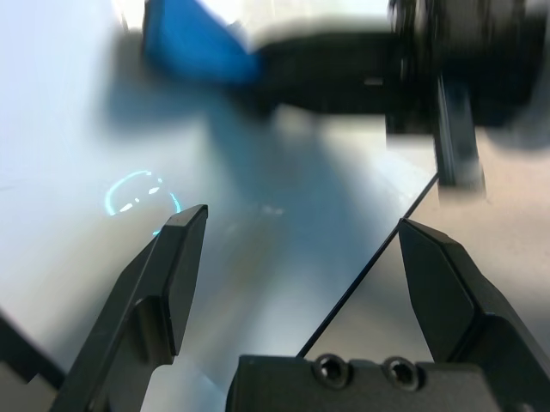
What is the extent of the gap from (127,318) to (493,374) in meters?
0.084

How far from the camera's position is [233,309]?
0.541ft

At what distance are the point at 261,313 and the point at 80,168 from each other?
10.7cm

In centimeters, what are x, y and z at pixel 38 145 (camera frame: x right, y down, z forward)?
(-9.7, -2.6, 13.8)

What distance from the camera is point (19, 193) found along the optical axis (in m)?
0.131

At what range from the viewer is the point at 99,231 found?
0.142m

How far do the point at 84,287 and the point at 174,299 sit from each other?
6.8 cm

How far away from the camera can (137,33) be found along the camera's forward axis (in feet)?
0.548

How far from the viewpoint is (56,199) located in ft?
0.449

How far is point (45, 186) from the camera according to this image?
136mm

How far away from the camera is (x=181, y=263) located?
95mm

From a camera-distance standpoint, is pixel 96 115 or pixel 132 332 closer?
pixel 132 332

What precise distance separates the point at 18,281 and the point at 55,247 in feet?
0.054

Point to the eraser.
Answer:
(193, 44)

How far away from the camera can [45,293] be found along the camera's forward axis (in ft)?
0.418

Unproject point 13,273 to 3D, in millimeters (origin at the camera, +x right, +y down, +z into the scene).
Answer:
(-97, 24, 124)

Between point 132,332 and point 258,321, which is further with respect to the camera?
point 258,321
